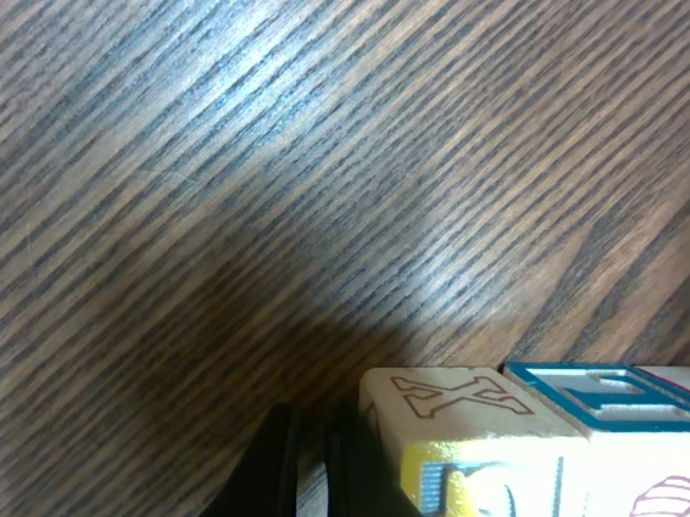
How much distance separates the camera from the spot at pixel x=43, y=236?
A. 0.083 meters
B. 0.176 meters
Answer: A
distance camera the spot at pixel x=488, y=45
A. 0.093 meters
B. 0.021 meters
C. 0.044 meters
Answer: A
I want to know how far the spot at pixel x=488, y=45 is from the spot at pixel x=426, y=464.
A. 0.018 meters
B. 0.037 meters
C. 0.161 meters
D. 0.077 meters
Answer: D
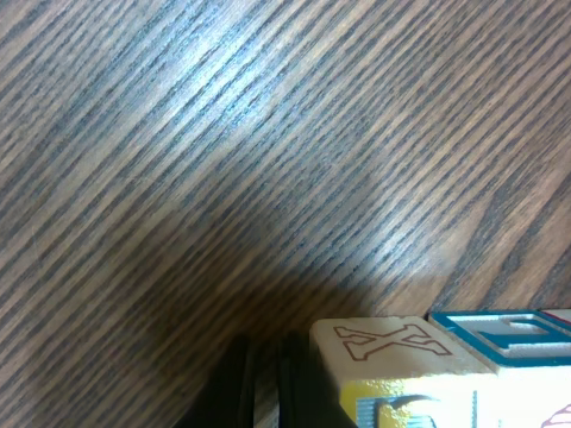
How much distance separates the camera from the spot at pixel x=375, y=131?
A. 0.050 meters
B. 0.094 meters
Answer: B
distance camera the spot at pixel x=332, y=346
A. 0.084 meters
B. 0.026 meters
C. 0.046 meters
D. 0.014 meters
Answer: A
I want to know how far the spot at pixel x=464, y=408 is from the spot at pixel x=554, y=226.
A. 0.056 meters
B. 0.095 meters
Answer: A
